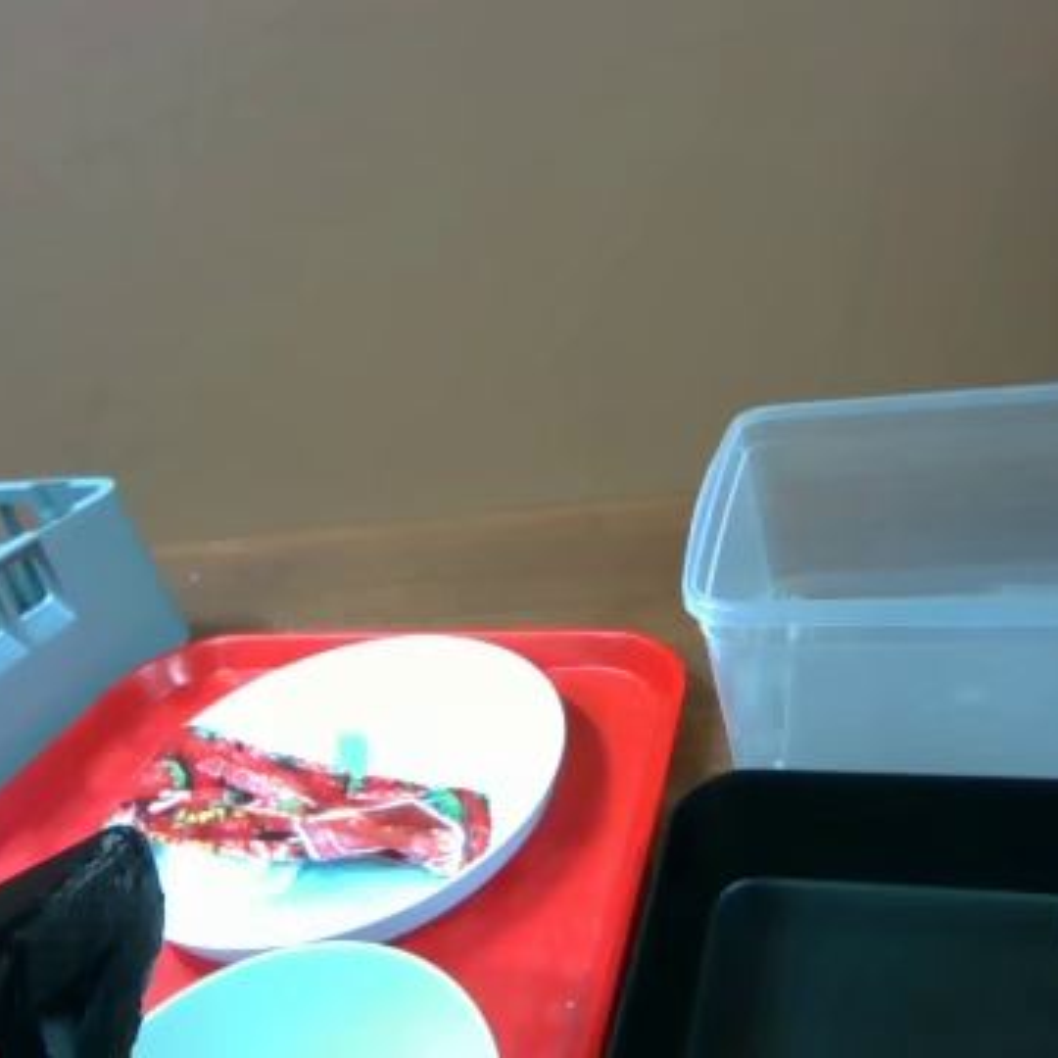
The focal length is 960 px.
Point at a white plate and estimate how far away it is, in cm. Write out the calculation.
Pixel: (342, 997)
Endpoints: (168, 1000), (468, 1000)
Span in pixels = 468 - 168 = 300 px
Real span ≈ 8.3 cm
Distance from the camera = focal length · real span / span in pixels = 960 · 8.3 / 300 = 26.6 cm
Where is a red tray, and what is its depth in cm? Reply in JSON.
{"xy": [530, 941], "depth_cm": 31.6}
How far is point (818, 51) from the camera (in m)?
0.516
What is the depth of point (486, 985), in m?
0.303
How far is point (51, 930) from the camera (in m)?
0.076
